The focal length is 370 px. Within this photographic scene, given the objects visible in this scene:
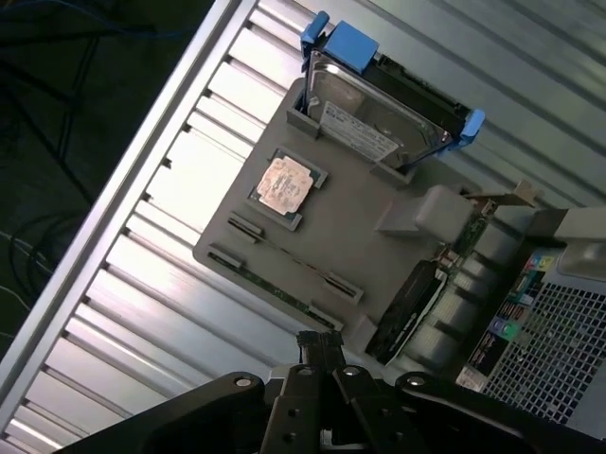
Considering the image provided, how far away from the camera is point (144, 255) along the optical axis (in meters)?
0.37

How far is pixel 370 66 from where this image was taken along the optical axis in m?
0.22

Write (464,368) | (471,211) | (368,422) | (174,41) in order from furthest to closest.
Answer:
(174,41) > (464,368) > (471,211) > (368,422)

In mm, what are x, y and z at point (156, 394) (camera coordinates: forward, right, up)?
(371, -146, -164)

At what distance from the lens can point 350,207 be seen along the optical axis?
1.189ft

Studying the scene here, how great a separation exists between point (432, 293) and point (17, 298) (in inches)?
54.86

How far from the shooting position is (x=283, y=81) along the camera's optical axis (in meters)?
0.37

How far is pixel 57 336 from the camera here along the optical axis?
369 mm

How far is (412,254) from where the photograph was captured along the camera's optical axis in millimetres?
363

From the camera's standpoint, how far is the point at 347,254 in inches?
14.28

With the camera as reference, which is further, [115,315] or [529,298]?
[115,315]

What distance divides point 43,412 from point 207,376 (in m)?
0.17

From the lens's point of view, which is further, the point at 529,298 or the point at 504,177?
the point at 504,177

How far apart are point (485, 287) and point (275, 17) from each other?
0.34 meters

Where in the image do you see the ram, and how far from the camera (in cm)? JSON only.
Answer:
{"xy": [276, 287], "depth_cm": 36.0}

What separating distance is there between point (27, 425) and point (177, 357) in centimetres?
16.5

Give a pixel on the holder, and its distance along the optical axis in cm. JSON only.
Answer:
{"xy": [350, 222], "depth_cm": 36.2}

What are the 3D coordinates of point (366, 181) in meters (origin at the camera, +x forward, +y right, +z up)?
(0.363, 0.063, 0.049)

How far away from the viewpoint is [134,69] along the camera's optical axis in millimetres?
1181
